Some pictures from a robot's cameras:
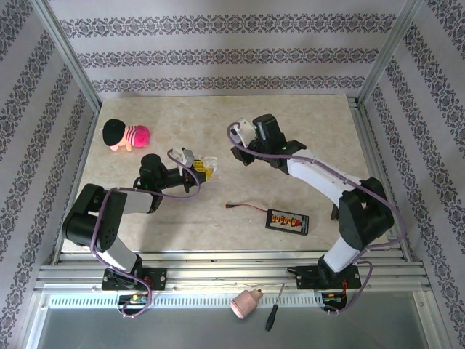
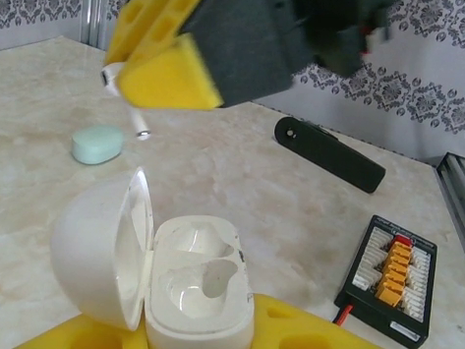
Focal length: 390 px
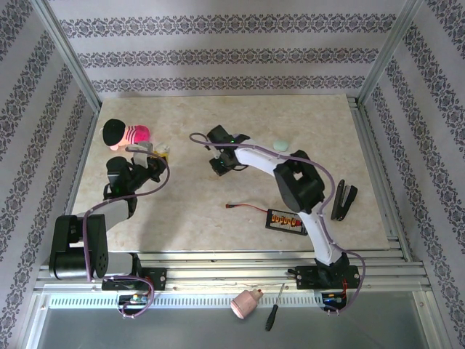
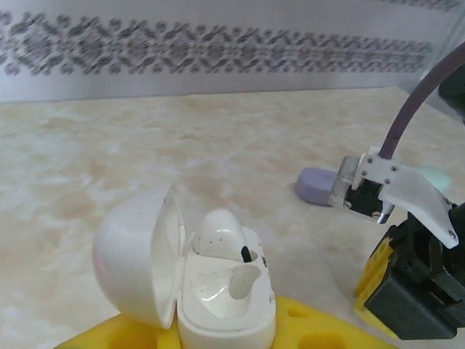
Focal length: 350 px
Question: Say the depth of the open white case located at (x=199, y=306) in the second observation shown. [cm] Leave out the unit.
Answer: 7.2

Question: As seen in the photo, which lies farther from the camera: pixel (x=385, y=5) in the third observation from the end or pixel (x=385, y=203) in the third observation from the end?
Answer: pixel (x=385, y=203) in the third observation from the end

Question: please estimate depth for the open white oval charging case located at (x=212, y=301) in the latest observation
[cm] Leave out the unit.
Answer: 7.2

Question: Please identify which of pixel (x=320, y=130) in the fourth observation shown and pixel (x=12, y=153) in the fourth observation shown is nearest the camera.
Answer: pixel (x=12, y=153) in the fourth observation shown

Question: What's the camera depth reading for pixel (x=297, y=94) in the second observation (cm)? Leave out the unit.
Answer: 74.5

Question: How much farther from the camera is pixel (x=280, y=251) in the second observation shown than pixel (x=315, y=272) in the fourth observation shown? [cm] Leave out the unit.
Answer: 5.2

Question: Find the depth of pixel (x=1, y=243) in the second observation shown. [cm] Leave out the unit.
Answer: 28.0

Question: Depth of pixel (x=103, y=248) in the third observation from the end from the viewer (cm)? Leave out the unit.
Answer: 6.4

